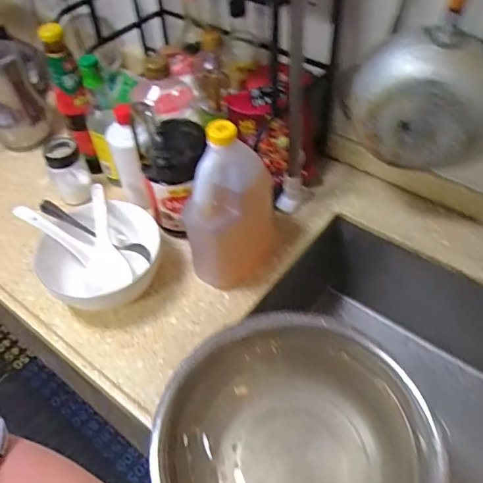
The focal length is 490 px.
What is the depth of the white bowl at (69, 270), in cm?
74.9
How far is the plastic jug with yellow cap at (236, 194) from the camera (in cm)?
70.4
